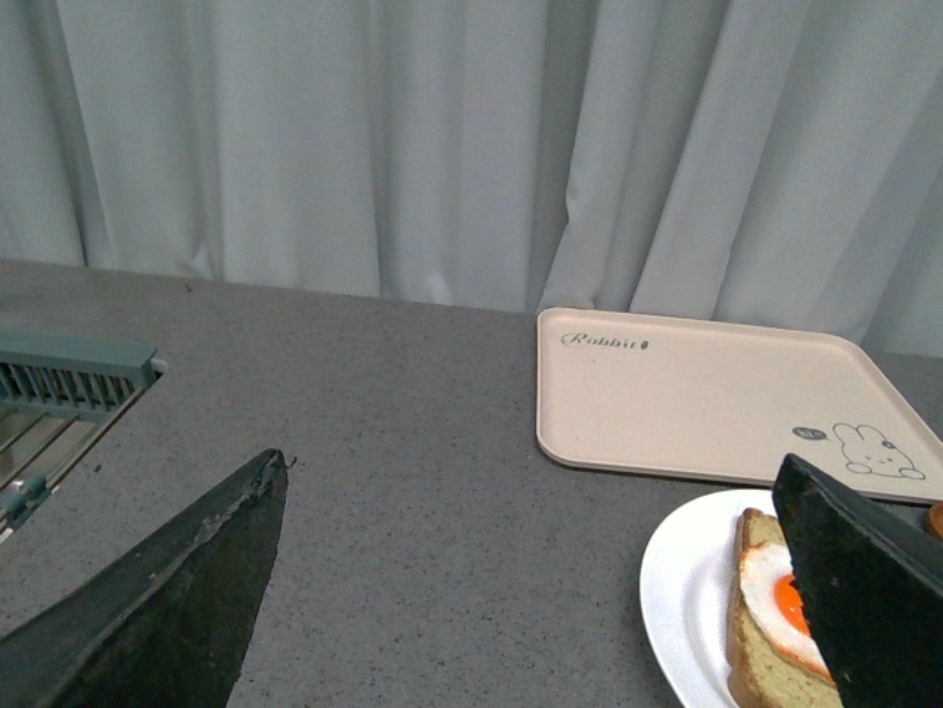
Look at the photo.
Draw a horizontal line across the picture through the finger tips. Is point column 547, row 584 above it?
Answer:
No.
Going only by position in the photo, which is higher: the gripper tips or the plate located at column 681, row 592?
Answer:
The gripper tips.
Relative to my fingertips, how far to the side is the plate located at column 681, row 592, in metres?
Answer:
0.128 metres right.
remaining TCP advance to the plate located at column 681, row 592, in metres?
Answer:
0.176 metres.
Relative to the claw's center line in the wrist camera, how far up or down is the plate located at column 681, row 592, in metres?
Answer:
0.249 metres down.
